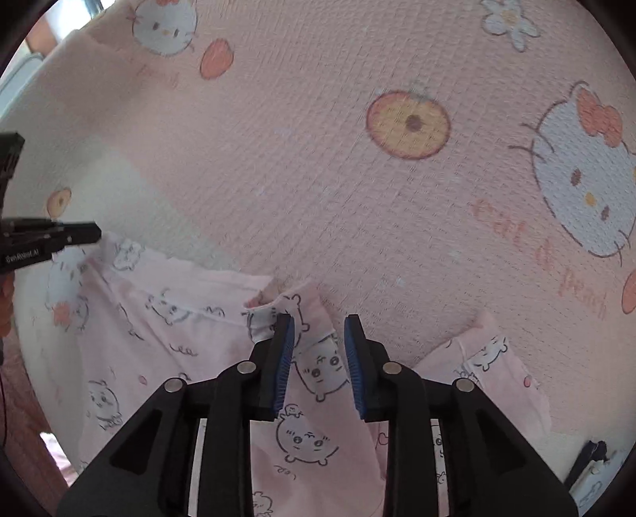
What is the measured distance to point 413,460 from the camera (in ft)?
0.133

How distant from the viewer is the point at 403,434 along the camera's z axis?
0.156 ft

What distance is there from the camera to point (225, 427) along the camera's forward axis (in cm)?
5.0

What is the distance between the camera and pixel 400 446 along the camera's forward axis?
4.4 cm

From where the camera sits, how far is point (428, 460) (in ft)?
0.130

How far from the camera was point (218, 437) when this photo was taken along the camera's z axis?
1.81 inches
